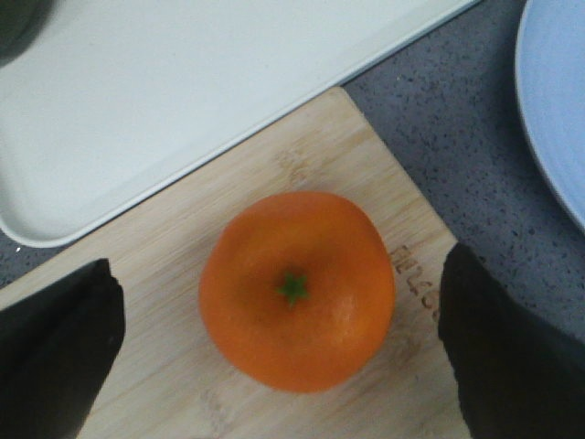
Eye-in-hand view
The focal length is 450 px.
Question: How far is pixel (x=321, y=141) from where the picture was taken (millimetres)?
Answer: 224mm

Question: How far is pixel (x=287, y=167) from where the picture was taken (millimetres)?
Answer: 222mm

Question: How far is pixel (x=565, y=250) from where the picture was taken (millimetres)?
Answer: 212mm

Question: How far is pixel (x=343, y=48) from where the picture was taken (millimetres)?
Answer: 251mm

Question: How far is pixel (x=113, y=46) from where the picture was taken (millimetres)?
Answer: 270mm

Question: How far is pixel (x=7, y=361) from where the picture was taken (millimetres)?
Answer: 66mm

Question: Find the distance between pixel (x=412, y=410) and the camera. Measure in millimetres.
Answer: 186mm

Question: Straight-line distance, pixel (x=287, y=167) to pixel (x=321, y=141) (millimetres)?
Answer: 22mm

